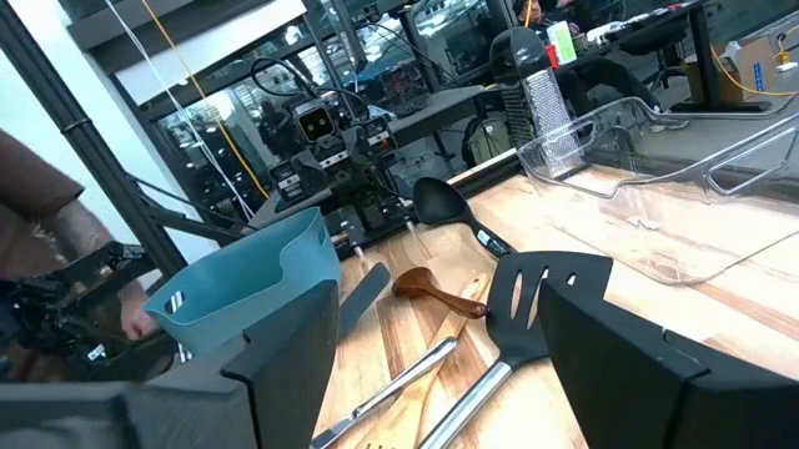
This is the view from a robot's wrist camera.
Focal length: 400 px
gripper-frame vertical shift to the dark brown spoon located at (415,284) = down: 19.8 centimetres
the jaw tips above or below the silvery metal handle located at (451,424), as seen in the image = above
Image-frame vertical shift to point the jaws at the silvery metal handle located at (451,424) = down
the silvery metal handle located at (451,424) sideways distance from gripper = right: 2.2 centimetres
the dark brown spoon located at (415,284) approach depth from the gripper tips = 36.3 centimetres
